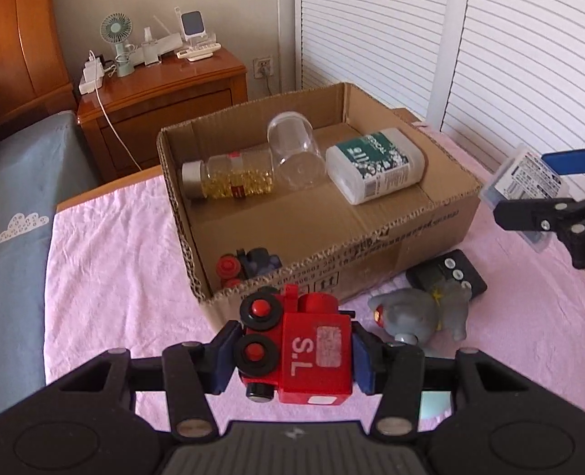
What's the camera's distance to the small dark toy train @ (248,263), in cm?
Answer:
Approx. 26.3 centimetres
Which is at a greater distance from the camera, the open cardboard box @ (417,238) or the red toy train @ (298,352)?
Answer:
The open cardboard box
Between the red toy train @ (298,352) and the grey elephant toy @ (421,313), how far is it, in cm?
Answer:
Approx. 13.0 centimetres
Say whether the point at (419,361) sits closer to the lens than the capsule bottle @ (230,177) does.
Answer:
Yes
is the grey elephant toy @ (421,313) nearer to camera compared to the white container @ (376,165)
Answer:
Yes
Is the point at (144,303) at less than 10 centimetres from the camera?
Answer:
No
